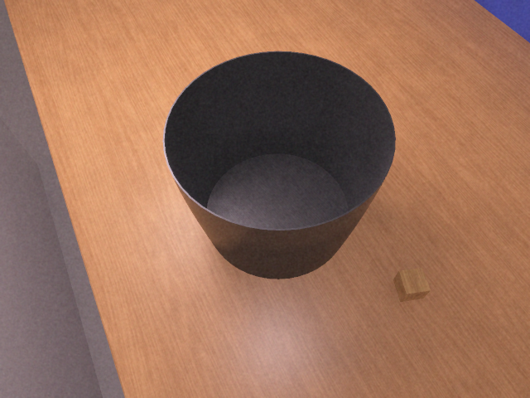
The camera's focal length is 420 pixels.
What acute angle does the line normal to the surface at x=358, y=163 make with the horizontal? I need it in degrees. approximately 8 degrees
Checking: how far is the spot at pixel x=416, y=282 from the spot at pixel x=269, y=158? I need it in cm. approximately 28.2 cm
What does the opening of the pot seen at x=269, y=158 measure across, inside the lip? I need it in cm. approximately 24.9 cm
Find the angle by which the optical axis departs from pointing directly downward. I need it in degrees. approximately 32 degrees
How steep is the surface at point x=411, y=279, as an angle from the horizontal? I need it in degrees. approximately 0 degrees
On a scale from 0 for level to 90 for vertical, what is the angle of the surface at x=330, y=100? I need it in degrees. approximately 83 degrees
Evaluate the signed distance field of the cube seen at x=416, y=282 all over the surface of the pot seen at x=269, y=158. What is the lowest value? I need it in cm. approximately 7.6 cm
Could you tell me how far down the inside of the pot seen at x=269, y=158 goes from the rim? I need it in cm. approximately 17.8 cm
